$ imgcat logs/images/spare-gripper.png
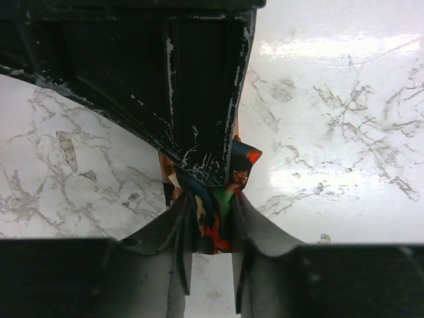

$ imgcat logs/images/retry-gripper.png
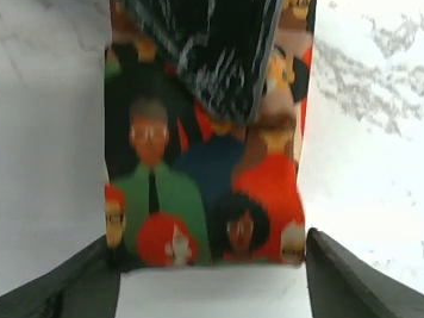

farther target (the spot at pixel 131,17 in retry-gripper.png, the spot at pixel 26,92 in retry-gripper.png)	the spot at pixel 26,92 in retry-gripper.png
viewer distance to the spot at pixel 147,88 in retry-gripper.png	0.118 m
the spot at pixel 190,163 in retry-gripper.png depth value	0.116 m
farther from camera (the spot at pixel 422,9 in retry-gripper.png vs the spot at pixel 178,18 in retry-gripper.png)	the spot at pixel 422,9 in retry-gripper.png
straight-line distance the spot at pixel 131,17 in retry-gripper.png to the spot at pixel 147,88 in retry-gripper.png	0.017 m
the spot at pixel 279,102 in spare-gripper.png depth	0.145 m
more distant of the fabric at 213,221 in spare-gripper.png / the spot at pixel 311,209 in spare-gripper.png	the spot at pixel 311,209 in spare-gripper.png
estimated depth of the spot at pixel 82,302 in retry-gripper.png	0.105 m
